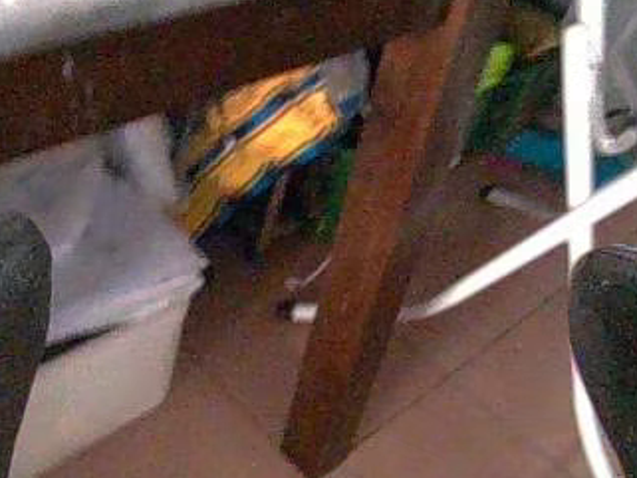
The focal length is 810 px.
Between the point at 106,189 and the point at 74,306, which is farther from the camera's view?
the point at 106,189

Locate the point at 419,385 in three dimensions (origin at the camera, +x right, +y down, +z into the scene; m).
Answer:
(0.137, 0.201, 1.121)

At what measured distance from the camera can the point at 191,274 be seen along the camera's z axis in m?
0.874

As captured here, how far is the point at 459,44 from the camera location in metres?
0.599

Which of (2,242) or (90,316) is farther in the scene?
(90,316)

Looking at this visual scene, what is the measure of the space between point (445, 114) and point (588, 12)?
0.265 m

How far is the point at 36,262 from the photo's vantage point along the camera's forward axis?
0.094 meters

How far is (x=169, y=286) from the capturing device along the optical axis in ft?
2.834

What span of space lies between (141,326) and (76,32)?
0.606 m

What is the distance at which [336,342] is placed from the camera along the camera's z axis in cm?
84.8

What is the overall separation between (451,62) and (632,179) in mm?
317

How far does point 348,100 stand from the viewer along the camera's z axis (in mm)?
926

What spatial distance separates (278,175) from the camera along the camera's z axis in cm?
100.0

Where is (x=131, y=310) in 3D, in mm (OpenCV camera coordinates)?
(-200, 76, 850)

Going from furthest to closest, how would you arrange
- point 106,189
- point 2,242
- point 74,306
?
point 106,189 > point 74,306 > point 2,242

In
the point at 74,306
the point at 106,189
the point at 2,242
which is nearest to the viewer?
the point at 2,242

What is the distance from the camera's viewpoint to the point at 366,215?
742 mm

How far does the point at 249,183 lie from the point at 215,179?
1.83 inches

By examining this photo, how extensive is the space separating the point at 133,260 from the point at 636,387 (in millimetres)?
798

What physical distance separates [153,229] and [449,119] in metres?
0.384

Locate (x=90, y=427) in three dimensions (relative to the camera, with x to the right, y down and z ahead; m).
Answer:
(-0.271, 0.223, 0.938)

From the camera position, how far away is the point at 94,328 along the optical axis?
2.698ft
